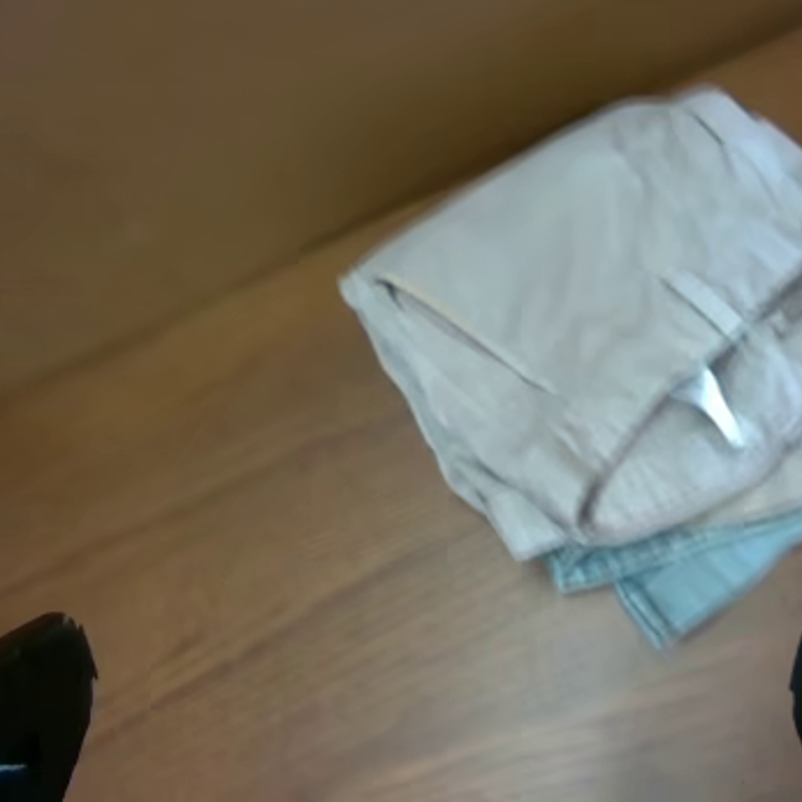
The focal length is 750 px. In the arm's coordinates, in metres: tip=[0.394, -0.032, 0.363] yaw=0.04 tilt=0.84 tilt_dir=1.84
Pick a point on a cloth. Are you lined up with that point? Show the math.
Cloth: at (640, 316)
Spot straight below the gripper: (606, 676)
Error right in the picture: about 0.037 m
Error up in the picture: about 0.186 m
Picture right, in the arm's axes = (cos(yaw), sin(yaw)) = (cos(0.04), sin(0.04)) = (0.999, 0.040)
Picture up, in the arm's axes = (-sin(yaw), cos(yaw)) = (-0.040, 0.999)
Move = error right * picture right + error up * picture up = 0.037 * (0.999, 0.040) + 0.186 * (-0.040, 0.999) = (0.030, 0.187) m
New position = tip + move = (0.394, -0.032) + (0.030, 0.187) = (0.424, 0.155) m
Distance to move = sqrt(0.030^2 + 0.187^2) = 0.189 m
Lined up (within 0.02 m)? 0.189 >= 0.02, so no
